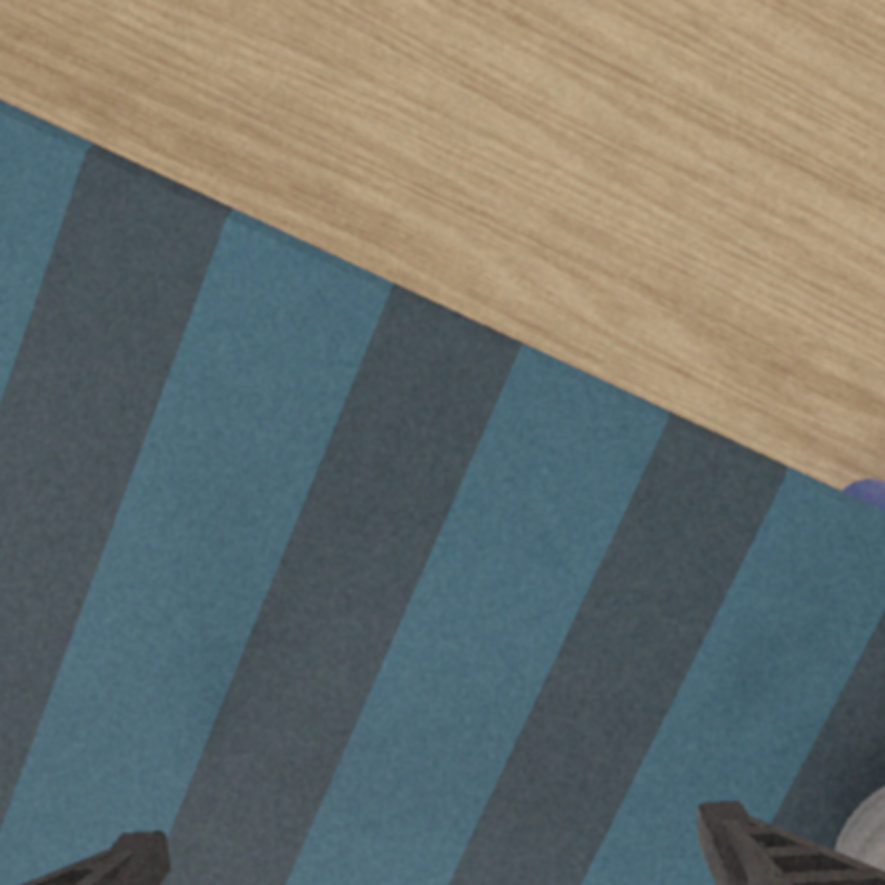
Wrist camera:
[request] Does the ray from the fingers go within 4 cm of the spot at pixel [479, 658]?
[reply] yes
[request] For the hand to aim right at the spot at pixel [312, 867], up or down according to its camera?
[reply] down
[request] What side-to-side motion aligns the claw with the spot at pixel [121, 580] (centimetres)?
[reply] 5.5 cm to the left
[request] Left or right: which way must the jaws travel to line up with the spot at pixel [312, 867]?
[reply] left
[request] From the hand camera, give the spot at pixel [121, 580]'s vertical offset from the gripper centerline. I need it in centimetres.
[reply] 4.0 cm up
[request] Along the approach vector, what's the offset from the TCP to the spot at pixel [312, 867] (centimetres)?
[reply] about 1.9 cm
